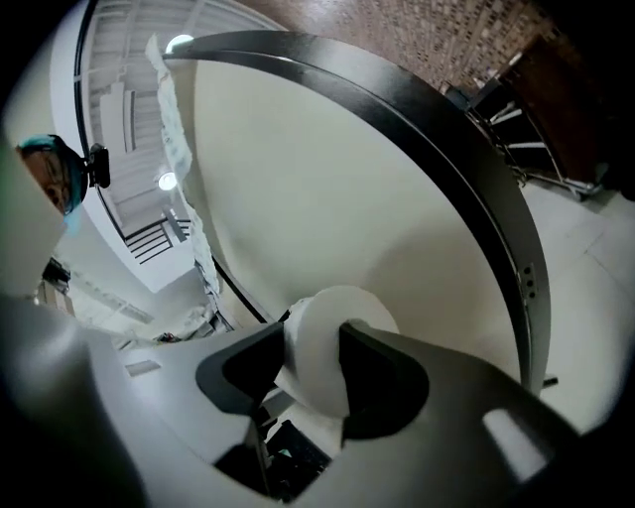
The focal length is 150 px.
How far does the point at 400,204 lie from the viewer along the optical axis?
81 millimetres

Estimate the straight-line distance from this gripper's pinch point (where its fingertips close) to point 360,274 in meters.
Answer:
0.066

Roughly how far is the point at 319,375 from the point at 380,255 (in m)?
0.096

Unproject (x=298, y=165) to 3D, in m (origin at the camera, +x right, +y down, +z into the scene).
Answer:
(-0.014, -0.069, 0.110)

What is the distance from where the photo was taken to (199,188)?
0.312 metres

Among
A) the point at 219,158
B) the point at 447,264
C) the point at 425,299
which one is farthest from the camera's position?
the point at 219,158

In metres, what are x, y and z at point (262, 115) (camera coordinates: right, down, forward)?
(-0.045, -0.116, 0.099)

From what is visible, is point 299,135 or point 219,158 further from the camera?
point 219,158

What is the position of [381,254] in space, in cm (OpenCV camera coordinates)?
(5.1, 0.3, 11.0)

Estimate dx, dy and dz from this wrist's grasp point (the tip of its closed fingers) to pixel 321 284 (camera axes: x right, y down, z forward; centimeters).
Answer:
(1.6, -1.0, 8.6)

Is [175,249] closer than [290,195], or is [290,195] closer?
[290,195]

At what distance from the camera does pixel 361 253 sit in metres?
0.122

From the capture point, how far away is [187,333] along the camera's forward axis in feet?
7.141

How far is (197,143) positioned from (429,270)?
14.91 inches

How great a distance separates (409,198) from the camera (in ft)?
0.248

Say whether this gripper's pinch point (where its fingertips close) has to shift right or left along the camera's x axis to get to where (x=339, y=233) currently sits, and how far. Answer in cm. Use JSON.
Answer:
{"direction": "right", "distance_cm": 2.8}

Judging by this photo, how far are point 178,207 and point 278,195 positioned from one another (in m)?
4.722

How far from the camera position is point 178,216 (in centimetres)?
279.8

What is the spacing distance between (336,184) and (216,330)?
3.611 meters

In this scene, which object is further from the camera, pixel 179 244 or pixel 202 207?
pixel 179 244

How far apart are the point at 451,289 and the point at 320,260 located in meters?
0.122

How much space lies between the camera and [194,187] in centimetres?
29.9

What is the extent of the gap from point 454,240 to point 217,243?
2.188 feet

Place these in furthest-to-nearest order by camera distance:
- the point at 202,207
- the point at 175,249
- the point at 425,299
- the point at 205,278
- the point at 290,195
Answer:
the point at 175,249 → the point at 205,278 → the point at 202,207 → the point at 290,195 → the point at 425,299

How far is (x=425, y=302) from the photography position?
106mm

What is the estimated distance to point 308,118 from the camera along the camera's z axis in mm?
82

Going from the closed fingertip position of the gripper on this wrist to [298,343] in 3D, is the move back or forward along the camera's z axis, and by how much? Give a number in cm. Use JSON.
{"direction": "back", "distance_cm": 2.1}
